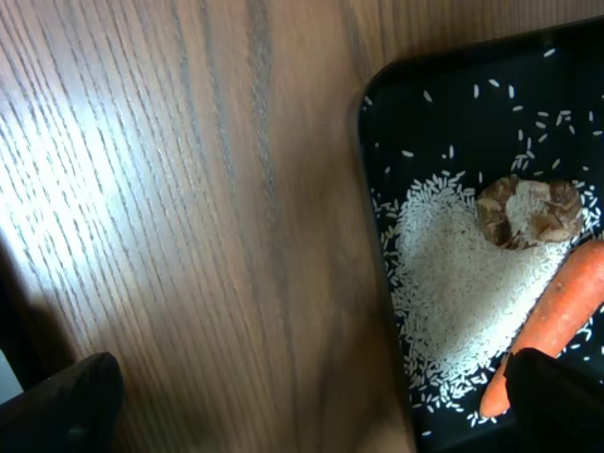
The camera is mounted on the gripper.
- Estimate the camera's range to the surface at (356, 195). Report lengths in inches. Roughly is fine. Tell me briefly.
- Looks like 9 in.
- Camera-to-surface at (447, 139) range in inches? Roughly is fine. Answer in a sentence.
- It's about 9 in away.
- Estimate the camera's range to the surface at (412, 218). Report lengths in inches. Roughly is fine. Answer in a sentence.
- The camera is 9 in from the surface at (412, 218).
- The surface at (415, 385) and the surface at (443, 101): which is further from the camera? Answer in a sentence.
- It's the surface at (415, 385).
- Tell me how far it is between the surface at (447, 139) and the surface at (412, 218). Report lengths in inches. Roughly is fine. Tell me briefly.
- 2 in or so.
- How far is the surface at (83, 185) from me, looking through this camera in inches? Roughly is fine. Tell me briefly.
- Depth: 8 in.
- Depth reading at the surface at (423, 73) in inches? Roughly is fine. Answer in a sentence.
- It's about 8 in away.
